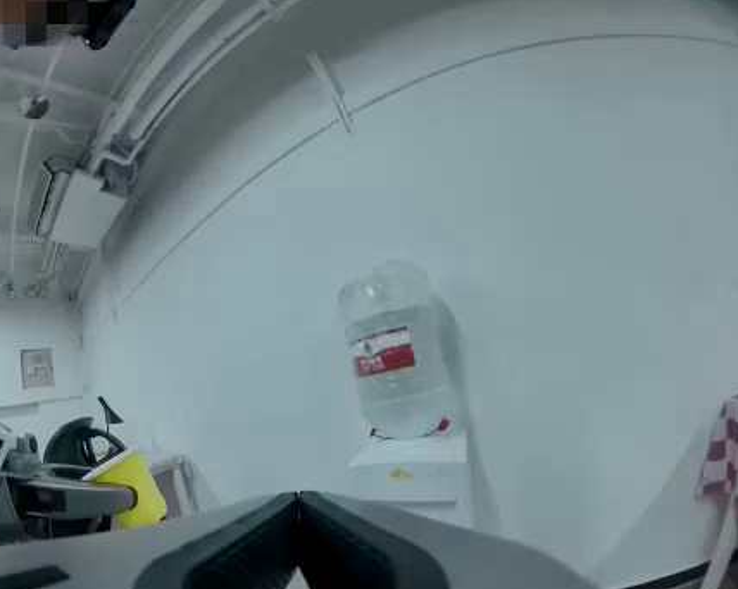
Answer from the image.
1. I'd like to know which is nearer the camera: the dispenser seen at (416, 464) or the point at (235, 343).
The dispenser seen at (416, 464)
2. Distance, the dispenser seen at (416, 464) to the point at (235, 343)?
96.0 centimeters
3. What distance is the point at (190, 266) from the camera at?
128.9 centimeters
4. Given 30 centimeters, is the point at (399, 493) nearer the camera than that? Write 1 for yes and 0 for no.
0
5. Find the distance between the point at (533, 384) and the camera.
70.6 centimeters
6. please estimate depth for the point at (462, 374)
78.2 centimeters
